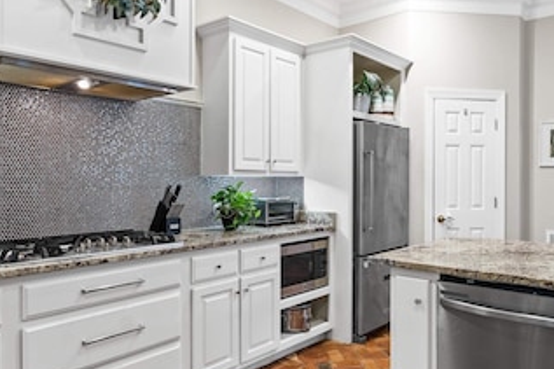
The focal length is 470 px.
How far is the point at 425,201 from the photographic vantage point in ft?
14.0

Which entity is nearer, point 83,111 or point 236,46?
point 83,111

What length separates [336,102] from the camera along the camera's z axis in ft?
12.1

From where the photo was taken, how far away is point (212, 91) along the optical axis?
3.42m

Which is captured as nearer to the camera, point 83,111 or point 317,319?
point 83,111

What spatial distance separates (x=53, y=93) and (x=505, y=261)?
2528 mm

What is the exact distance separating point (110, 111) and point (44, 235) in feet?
2.75

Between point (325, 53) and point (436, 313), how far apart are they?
8.01 feet

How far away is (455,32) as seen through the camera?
432 cm

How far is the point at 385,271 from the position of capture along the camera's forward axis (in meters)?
3.84

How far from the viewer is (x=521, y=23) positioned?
4.37 metres

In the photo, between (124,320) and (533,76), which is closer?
(124,320)

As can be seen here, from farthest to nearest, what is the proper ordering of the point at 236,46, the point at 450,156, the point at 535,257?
the point at 450,156 → the point at 236,46 → the point at 535,257

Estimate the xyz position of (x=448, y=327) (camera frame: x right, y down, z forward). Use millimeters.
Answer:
(712, 590, 1893)

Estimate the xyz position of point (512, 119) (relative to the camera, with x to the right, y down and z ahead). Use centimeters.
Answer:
(227, -62, 432)

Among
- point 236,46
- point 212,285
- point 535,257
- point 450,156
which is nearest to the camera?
point 535,257

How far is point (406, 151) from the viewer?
4215 mm

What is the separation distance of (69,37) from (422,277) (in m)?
1.94

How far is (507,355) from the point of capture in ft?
5.68

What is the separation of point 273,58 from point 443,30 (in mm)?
1823

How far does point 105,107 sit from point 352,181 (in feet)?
6.04

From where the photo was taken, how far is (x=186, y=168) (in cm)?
341

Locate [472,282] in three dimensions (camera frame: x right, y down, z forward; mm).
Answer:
(793, 393, 1840)
